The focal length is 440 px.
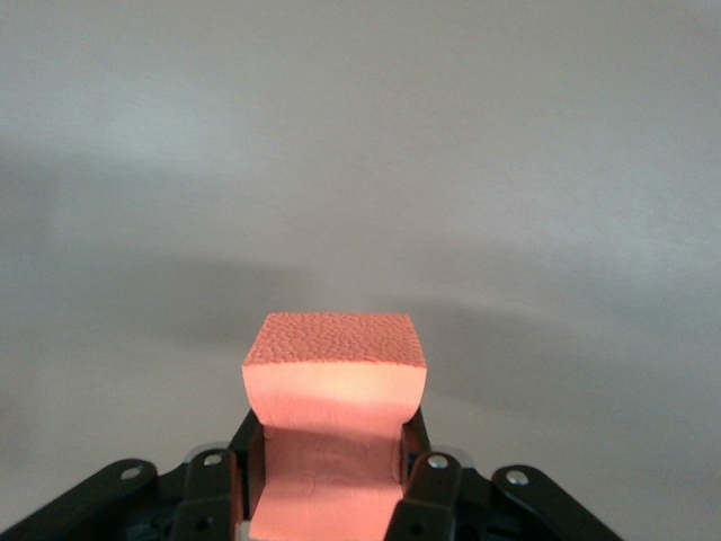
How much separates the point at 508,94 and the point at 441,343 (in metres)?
0.186

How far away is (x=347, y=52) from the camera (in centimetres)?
30.0

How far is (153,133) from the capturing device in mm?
311

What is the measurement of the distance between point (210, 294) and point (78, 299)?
10.3cm

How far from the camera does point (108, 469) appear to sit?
10.9 cm

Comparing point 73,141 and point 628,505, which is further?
point 628,505

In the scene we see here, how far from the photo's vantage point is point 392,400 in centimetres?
13.5

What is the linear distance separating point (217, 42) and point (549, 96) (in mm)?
234

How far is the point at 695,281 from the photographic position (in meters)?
0.322

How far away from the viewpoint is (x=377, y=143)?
31.0 cm

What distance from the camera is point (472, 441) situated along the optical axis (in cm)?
34.6

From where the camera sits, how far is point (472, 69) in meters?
0.301

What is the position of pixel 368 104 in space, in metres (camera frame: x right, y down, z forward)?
(0.003, -0.120, 0.306)

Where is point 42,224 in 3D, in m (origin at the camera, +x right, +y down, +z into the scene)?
(-0.241, -0.038, 0.324)

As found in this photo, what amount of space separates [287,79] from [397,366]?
0.805 ft

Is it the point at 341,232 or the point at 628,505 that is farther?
the point at 628,505

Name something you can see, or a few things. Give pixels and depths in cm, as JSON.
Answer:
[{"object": "orange block", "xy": [334, 419], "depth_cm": 13.6}]

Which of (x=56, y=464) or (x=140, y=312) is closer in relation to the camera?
(x=140, y=312)
